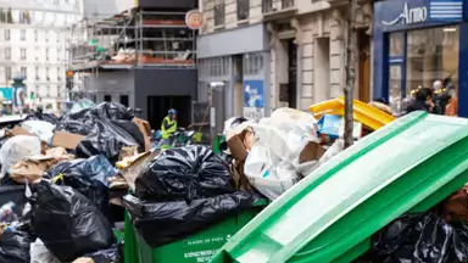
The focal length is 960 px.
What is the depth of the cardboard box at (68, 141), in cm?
1032.8
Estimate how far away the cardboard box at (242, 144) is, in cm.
516.8
